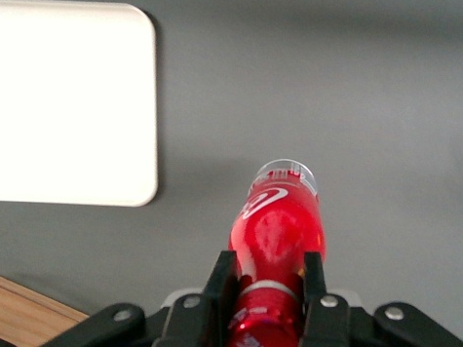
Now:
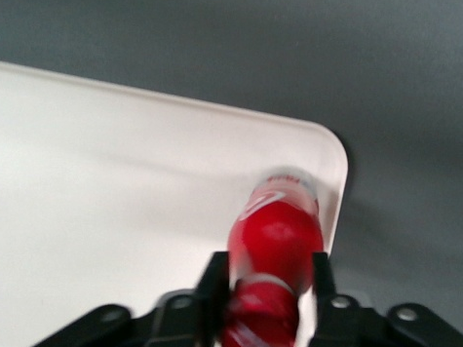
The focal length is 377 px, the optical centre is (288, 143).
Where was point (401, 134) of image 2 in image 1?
[190, 12]
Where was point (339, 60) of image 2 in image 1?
out of view
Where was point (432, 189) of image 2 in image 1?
[214, 44]
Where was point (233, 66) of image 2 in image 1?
out of view
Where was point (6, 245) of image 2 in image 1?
out of view
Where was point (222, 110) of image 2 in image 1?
[76, 13]
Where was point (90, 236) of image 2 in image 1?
[6, 109]
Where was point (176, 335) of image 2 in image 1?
on the gripper
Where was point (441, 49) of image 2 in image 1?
out of view
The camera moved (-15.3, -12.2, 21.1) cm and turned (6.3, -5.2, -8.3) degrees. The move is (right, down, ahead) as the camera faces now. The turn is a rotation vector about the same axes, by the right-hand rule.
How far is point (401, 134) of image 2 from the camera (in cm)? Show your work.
In image 1: (190, 12)
Lens distortion: small
Corrected for the turn = (190, 12) rotated by (-6.3, 5.2, 8.3) degrees = (244, 49)
Disparity in x = 244 - 401 = -157 px
Pixels from centre = 244 - 288 = -44 px
Depth = (focal length * move right - pixels from centre * move ahead) / disparity = (377 * (-15.3) - (-44) * 21.1) / (-157) = (-5768.1 - (-928.4)) / (-157) = -4839.7 / (-157) = 30.8 cm
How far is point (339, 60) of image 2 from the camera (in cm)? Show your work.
In image 1: out of view, so can't triangulate
Depth: about 30.7 cm
